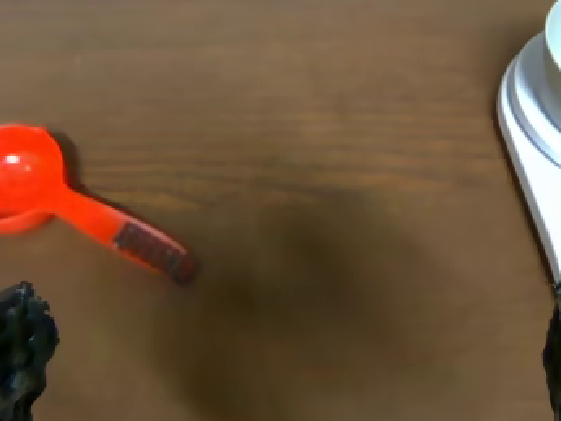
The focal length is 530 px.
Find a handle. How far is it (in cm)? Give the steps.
Position in the image: (130, 236)
Endpoints: (55, 200), (195, 270)
Size in the image = sqrt((195 - 55)^2 + (270 - 200)^2) = 157 px
Actual size: about 8.8 cm
Distance from the camera = focal length * actual size / size in the image = 530 * 8.8 / 157 = 29.7 cm
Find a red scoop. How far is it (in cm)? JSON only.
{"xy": [8, 190], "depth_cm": 32.0}
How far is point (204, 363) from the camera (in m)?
0.27
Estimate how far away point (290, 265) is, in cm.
30.0
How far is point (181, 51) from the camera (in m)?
0.40
